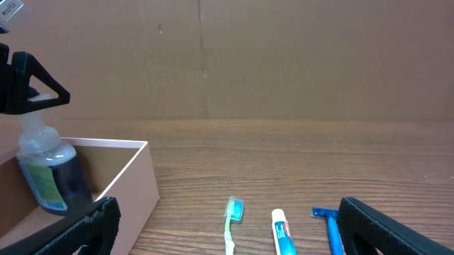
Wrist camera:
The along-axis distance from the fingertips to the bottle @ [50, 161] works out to 17 centimetres.
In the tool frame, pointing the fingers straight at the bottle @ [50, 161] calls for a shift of 23 centimetres to the left and 9 centimetres down.
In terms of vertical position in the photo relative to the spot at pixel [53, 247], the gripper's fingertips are further up.
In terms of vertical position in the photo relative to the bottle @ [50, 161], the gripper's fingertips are further down.
